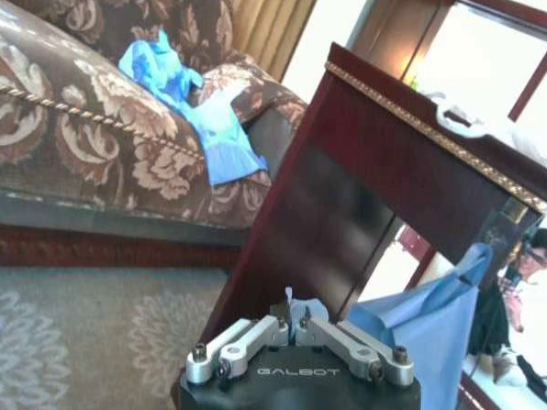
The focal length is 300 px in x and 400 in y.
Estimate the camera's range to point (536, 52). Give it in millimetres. about 2389 mm
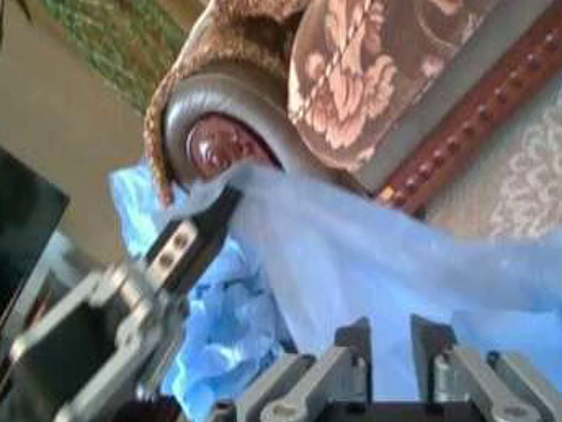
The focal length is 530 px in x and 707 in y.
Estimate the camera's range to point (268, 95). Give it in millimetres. about 1082 mm
